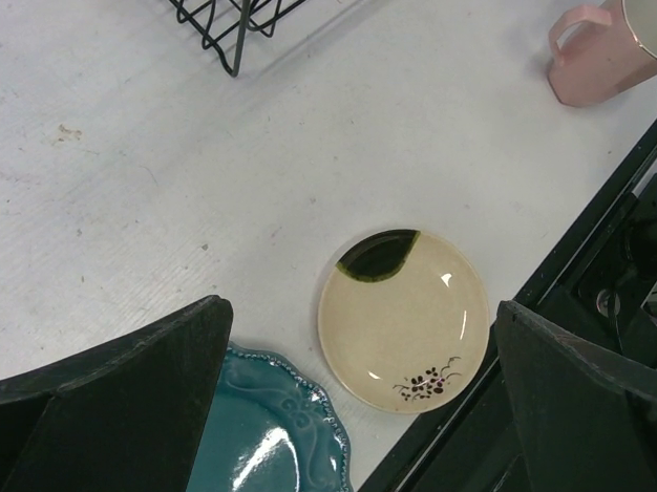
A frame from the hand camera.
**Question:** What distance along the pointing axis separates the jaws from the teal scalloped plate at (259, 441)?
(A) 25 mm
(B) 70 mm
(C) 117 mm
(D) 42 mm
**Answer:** A

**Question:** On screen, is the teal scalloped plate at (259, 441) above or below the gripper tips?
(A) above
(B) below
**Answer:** B

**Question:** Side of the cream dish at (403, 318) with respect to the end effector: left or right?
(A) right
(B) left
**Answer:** A

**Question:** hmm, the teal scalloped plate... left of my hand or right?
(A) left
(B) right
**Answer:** A

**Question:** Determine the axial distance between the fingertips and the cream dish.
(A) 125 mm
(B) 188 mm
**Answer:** A

